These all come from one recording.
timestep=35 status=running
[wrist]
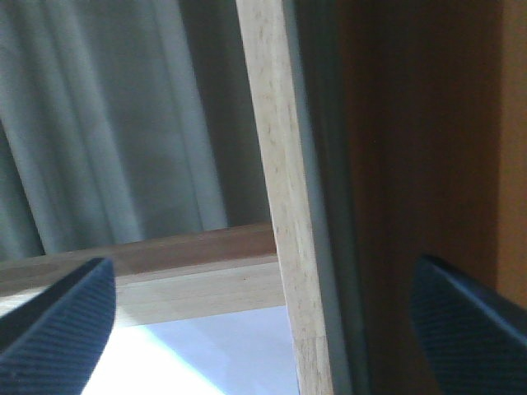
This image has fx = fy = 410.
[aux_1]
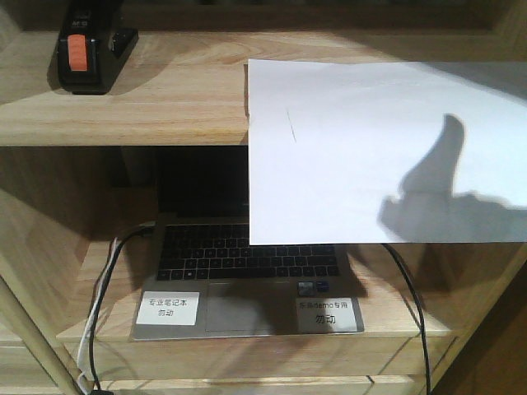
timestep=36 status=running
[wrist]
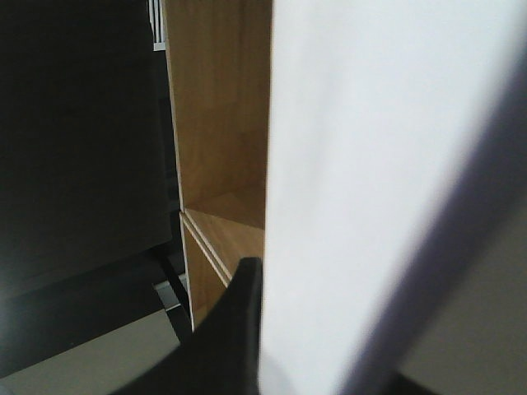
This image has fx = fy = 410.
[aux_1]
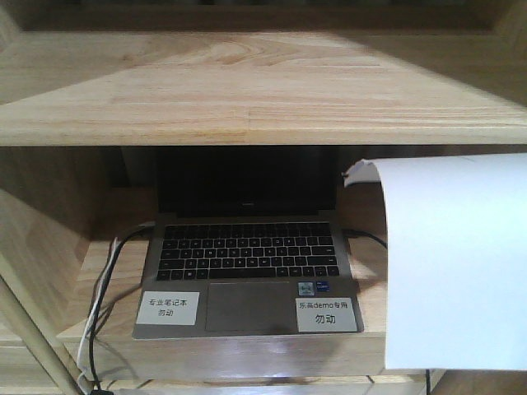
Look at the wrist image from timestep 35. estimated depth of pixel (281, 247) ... 14.1 centimeters
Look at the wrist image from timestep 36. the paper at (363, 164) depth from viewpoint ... 6.0 centimeters
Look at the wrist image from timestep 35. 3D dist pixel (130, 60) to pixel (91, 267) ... 50.8 centimeters
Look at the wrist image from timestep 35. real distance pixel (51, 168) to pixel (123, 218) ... 12.4 centimeters
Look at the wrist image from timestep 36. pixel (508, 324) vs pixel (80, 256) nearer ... pixel (508, 324)
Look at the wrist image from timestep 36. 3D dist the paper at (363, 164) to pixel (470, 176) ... 1.6 centimeters
